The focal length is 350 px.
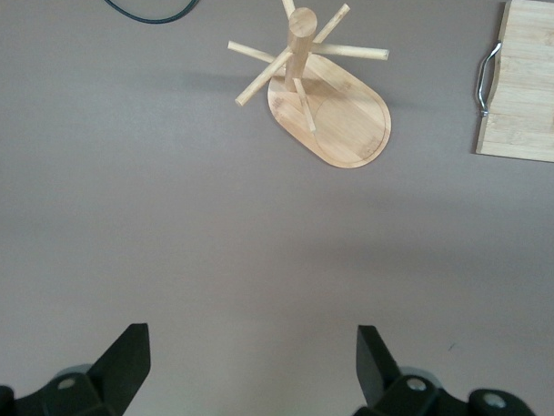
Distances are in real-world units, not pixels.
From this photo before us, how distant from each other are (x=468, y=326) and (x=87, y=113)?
30.52 inches

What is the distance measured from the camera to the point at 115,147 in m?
0.599

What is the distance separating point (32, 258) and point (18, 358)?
0.661 feet

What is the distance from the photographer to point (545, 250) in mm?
627

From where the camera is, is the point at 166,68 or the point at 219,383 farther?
the point at 219,383

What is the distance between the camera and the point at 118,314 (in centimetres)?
64.5

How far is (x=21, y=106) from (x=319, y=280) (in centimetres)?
59.3

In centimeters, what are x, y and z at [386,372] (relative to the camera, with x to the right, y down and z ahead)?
(3.6, 5.4, 11.4)

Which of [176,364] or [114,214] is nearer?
[114,214]

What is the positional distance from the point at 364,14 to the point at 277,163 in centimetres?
27.7

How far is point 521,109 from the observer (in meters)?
0.575

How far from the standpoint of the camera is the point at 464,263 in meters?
0.631

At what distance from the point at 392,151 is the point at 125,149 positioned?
45.5 cm

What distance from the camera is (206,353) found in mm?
657

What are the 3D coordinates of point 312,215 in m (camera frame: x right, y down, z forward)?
(0.062, 0.013, 0.617)

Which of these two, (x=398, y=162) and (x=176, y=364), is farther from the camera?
(x=176, y=364)

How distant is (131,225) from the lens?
62.0cm

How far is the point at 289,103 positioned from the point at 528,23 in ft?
1.289

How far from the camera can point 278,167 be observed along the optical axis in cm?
60.6

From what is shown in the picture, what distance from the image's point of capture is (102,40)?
57.4cm

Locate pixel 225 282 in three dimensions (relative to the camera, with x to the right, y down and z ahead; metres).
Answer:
(-0.094, 0.135, 0.636)
